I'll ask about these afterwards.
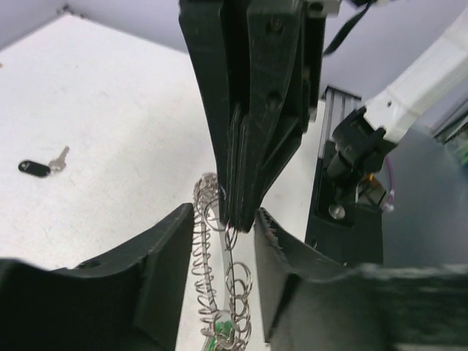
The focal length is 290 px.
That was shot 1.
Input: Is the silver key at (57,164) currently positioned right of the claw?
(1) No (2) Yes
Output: (1) No
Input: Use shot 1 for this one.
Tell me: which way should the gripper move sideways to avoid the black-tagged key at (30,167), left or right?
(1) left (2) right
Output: (2) right
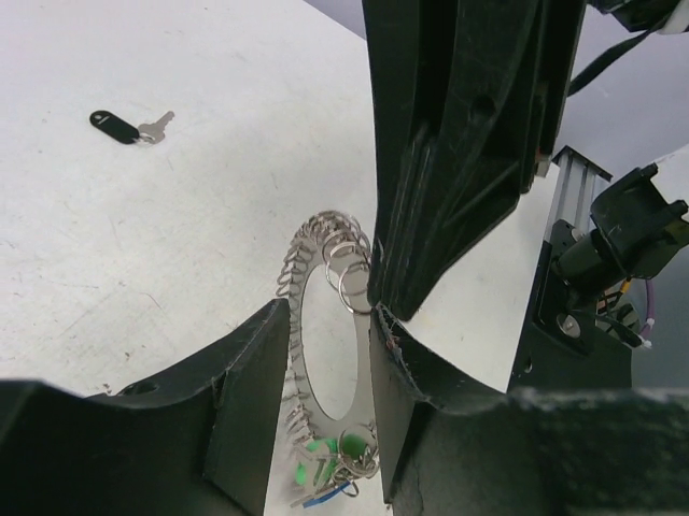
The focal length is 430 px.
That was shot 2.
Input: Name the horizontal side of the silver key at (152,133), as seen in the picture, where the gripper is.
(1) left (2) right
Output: (2) right
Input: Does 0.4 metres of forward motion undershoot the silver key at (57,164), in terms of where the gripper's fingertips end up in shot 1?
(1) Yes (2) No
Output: (2) No
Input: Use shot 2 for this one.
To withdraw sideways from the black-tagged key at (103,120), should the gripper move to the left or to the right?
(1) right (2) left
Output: (1) right
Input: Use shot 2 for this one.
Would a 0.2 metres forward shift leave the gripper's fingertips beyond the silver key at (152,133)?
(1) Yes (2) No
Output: (2) No
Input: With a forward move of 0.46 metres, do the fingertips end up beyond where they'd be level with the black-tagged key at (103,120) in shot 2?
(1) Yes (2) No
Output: (1) Yes
